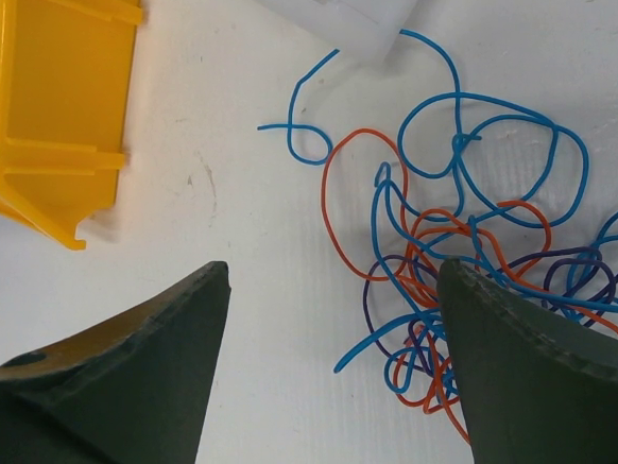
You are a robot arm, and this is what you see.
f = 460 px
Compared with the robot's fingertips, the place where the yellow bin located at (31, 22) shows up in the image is higher.
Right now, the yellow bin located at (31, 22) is 0.204 m from the gripper tips.
